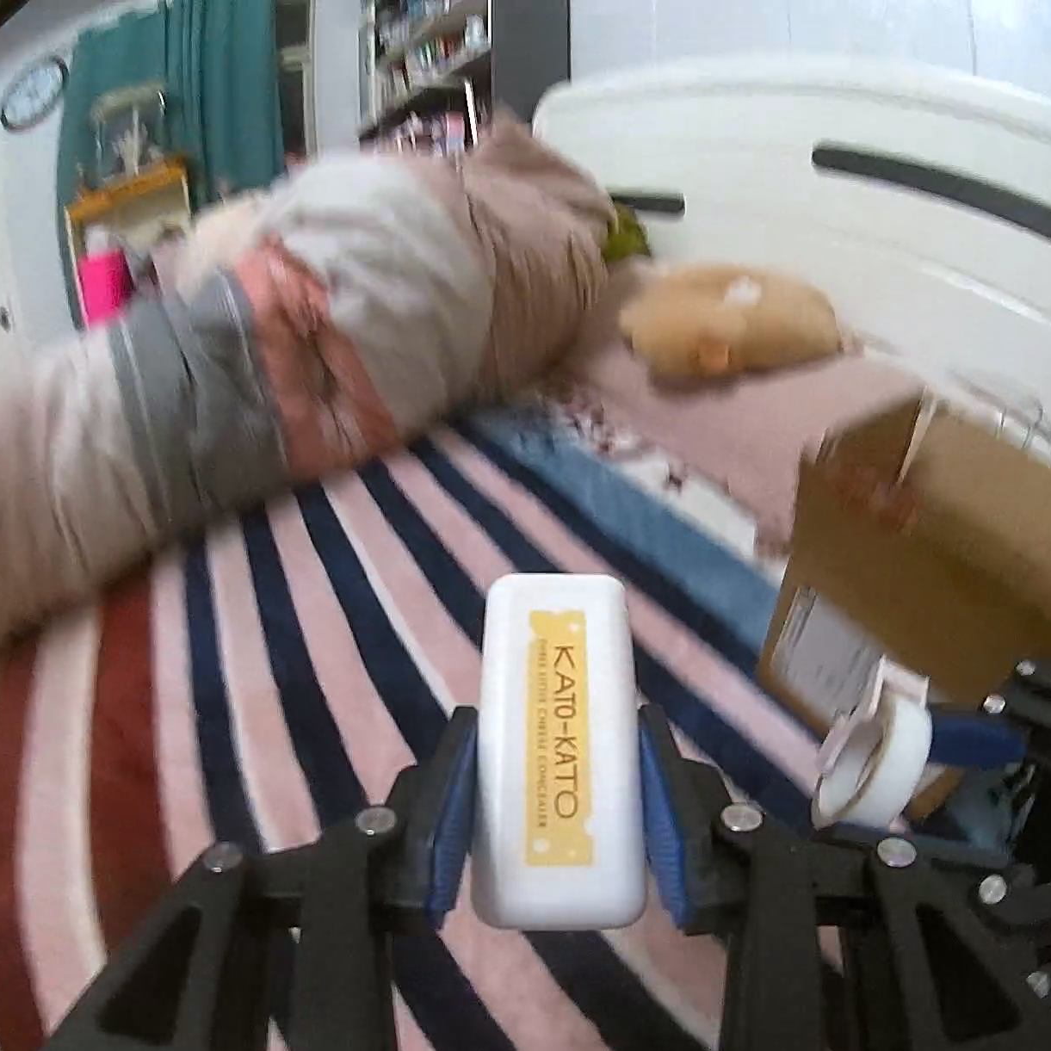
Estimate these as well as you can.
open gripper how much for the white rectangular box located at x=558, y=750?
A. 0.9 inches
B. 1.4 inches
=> B
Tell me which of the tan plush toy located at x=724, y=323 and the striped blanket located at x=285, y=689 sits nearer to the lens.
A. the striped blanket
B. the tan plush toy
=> A
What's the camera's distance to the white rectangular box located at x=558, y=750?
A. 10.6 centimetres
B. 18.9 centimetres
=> A
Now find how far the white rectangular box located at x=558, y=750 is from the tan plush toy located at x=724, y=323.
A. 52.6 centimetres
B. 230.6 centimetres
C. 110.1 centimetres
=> A
